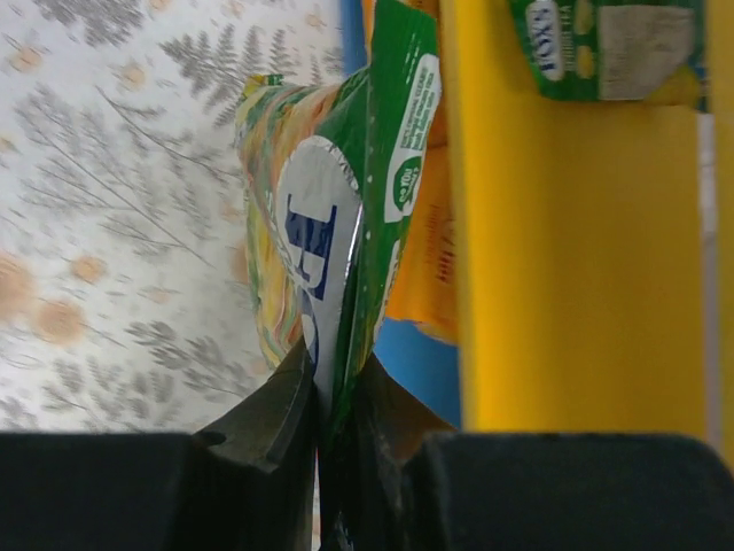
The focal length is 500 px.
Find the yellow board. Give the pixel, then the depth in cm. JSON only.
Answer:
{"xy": [578, 230], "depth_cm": 30.3}

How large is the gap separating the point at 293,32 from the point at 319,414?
1.170 feet

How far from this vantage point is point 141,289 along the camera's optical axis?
1.074 ft

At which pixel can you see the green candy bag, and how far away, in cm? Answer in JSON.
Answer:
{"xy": [349, 230], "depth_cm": 9.1}

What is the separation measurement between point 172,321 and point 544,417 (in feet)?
0.812

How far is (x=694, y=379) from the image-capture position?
35.6cm

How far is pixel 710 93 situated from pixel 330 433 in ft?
0.511

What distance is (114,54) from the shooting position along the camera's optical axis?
1.039ft

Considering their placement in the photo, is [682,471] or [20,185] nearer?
[682,471]

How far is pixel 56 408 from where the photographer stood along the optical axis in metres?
0.306

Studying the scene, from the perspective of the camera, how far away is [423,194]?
0.362m

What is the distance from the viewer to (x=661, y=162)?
0.333m

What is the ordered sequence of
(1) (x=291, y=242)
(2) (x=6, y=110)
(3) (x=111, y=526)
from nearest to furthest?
(3) (x=111, y=526) → (1) (x=291, y=242) → (2) (x=6, y=110)

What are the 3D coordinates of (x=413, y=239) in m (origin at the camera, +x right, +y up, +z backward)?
(0.033, 0.026, -0.361)

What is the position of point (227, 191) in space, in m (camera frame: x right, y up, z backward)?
(-0.101, 0.061, -0.352)

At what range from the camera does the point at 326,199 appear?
9.4 cm

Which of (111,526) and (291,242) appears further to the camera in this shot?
(291,242)

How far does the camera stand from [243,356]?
0.359m

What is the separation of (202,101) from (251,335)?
0.560ft
